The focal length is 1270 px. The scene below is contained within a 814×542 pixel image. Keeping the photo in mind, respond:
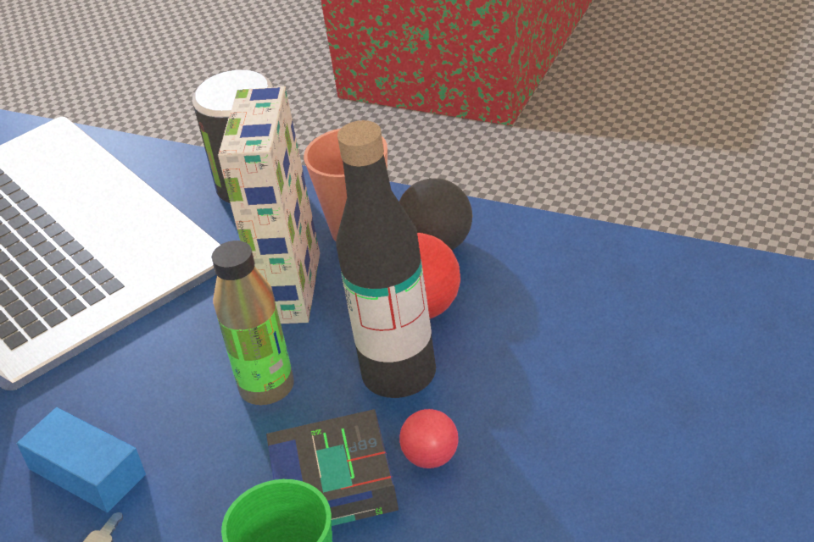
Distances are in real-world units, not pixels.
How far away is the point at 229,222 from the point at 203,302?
0.11 m

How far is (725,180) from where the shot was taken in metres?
2.24

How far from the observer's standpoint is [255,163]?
3.146 ft

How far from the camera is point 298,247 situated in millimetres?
1038

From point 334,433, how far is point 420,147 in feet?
5.03

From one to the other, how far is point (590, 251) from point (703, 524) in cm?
30.0

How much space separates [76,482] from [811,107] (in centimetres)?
181.7

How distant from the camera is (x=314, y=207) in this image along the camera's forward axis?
1187mm

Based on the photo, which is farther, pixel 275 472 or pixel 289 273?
pixel 289 273

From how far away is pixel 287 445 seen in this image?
926 mm

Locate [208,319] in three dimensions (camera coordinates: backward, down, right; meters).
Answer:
(-1.085, 0.042, -0.170)

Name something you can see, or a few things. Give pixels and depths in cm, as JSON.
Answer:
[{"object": "ball", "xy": [428, 439], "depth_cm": 90.4}]

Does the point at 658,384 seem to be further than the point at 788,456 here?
Yes

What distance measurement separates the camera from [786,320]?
39.60 inches

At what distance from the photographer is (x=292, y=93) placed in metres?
2.62

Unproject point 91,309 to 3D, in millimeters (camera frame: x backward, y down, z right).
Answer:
(-1093, 33, -272)

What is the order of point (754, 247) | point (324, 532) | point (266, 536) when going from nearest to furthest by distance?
point (324, 532) → point (266, 536) → point (754, 247)

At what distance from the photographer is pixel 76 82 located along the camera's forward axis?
2.75 metres
